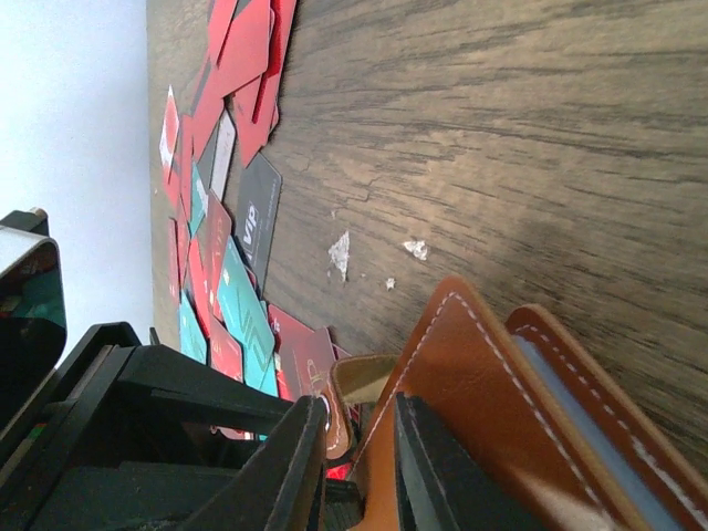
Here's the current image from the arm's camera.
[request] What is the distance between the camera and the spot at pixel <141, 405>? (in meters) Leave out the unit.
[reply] 0.139
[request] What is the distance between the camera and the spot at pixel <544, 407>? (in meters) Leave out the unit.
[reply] 0.065
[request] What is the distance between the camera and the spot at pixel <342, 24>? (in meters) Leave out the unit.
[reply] 0.146
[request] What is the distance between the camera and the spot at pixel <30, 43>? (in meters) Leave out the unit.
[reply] 0.514
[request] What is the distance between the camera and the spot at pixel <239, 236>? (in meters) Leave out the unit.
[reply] 0.255
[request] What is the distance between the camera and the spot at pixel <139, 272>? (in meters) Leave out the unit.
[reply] 0.661
